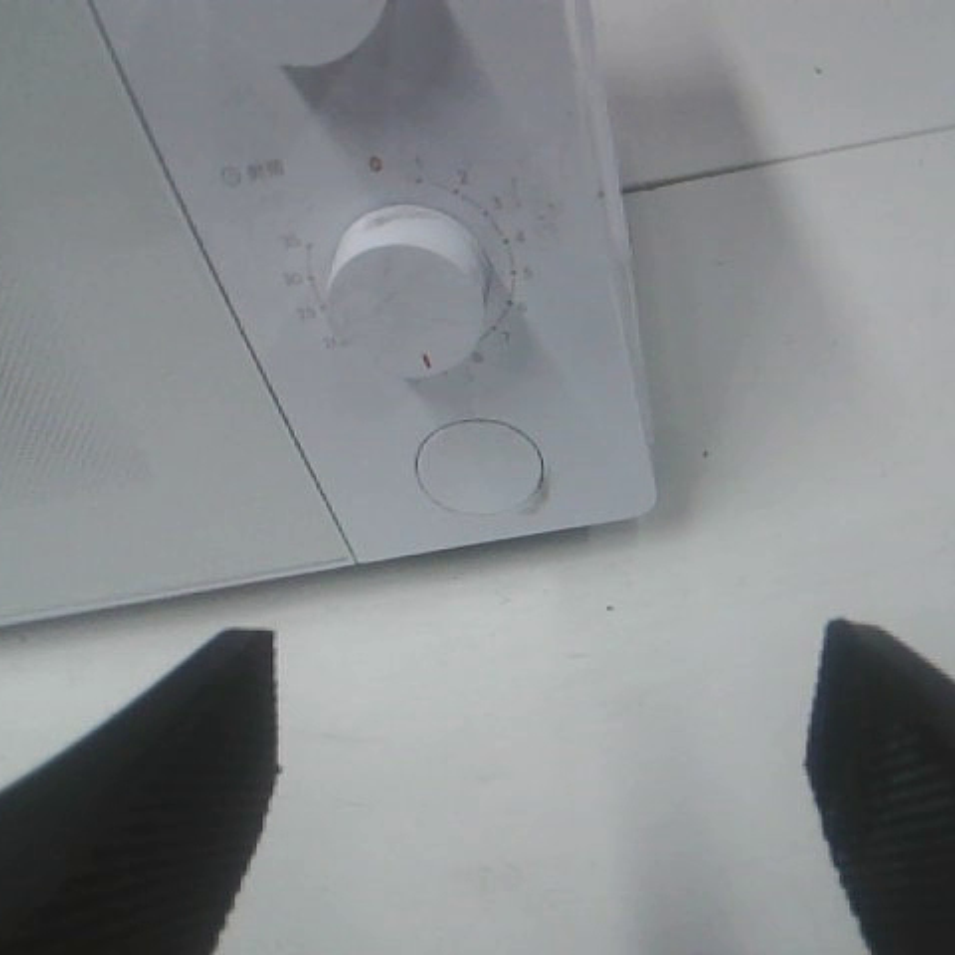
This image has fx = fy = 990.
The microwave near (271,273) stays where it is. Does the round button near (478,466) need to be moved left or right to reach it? left
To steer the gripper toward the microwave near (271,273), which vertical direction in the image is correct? up
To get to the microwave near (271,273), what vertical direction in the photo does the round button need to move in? up
